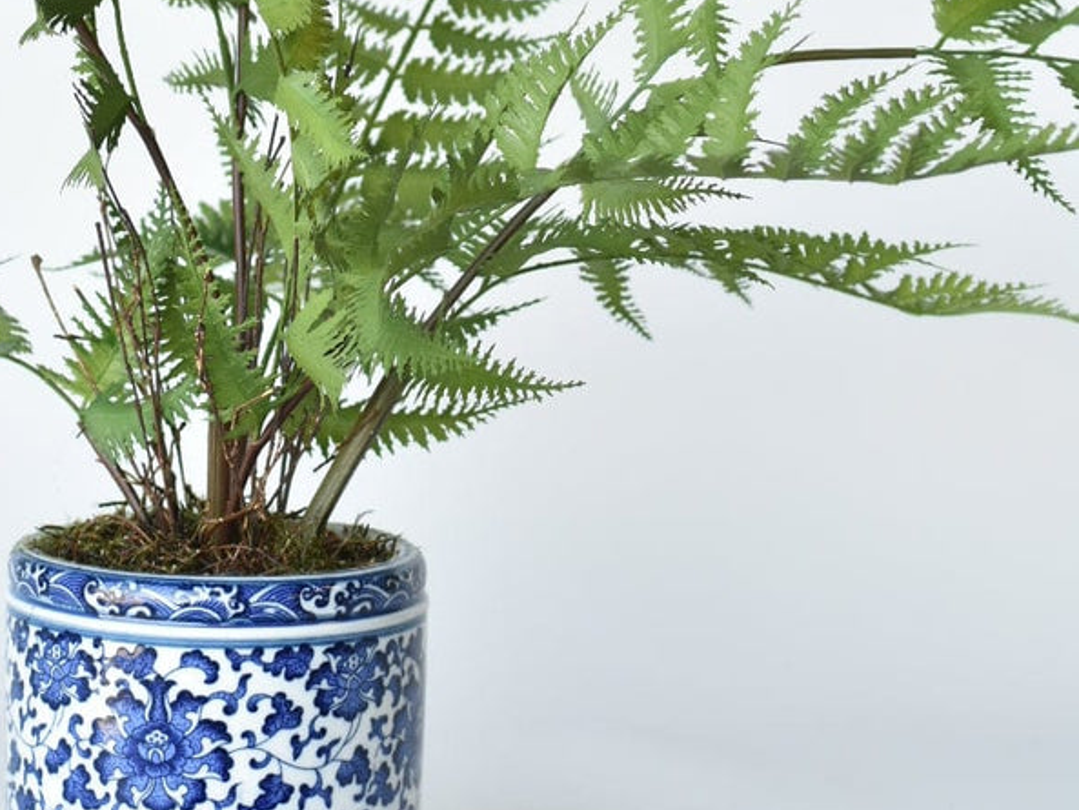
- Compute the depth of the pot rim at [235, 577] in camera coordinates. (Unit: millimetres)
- Somewhere near 1612 millimetres.
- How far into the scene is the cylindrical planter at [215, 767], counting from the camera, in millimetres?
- Looks like 1610 millimetres.
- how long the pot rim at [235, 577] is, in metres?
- I'd put the pot rim at [235, 577] at 0.14 metres.
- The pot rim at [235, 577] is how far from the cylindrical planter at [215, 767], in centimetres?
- approx 6 centimetres
